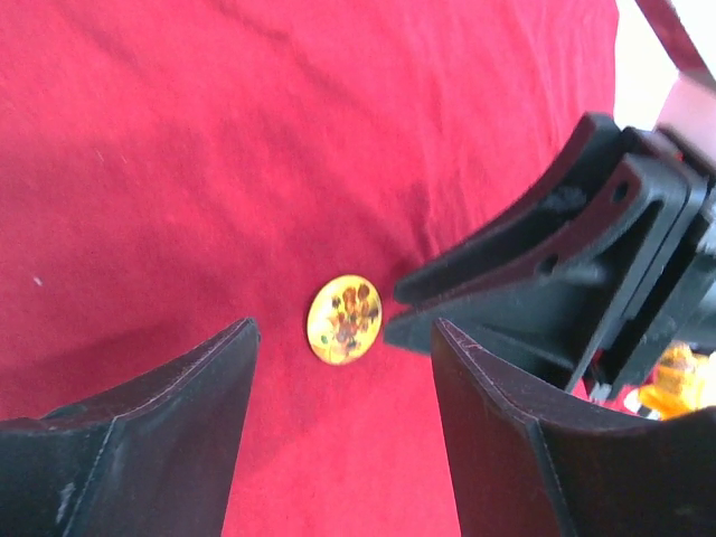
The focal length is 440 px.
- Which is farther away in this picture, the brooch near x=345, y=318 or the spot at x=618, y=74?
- the spot at x=618, y=74
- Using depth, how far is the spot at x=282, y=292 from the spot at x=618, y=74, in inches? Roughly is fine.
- 16 in
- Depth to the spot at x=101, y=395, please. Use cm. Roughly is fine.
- 8 cm
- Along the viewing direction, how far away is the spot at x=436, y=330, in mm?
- 138 mm
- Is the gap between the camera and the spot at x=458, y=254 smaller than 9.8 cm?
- no
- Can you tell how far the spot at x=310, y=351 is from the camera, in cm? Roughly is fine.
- 21 cm
